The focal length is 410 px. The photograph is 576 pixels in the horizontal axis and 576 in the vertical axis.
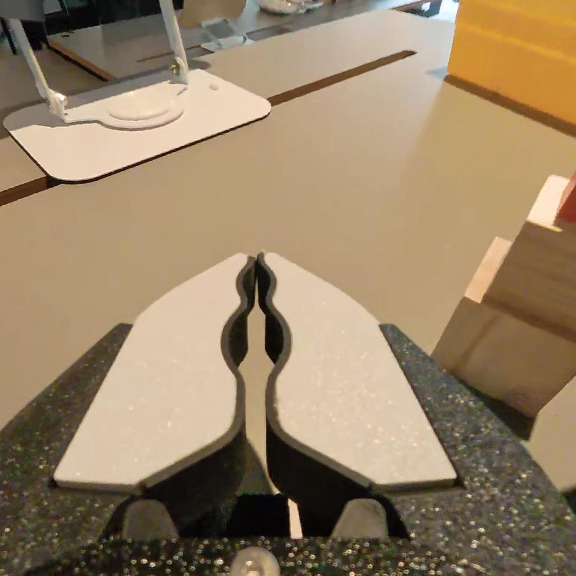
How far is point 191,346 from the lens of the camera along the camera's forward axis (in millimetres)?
88

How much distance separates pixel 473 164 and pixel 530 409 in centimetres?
23.3

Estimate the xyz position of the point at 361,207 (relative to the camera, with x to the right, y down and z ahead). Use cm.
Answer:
(5.2, -5.9, 31.1)

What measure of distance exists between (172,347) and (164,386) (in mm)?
11

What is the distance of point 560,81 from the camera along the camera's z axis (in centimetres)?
41.3

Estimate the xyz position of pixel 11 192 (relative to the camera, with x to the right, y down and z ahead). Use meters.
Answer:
(-0.218, -0.074, 0.310)

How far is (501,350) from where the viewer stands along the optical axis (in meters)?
0.183

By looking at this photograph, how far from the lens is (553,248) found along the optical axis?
0.154 m

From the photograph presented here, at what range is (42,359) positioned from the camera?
20.4 centimetres

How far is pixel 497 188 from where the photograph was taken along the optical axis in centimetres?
33.6

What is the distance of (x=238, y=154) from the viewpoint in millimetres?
359

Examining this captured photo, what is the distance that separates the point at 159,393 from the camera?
0.077 meters

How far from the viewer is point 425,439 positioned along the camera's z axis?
73 millimetres

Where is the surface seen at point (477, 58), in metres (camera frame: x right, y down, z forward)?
(0.202, -0.247, 0.470)

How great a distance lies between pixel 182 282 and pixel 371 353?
0.179 metres

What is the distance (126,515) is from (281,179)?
0.987 feet

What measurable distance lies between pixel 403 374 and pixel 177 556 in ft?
0.177
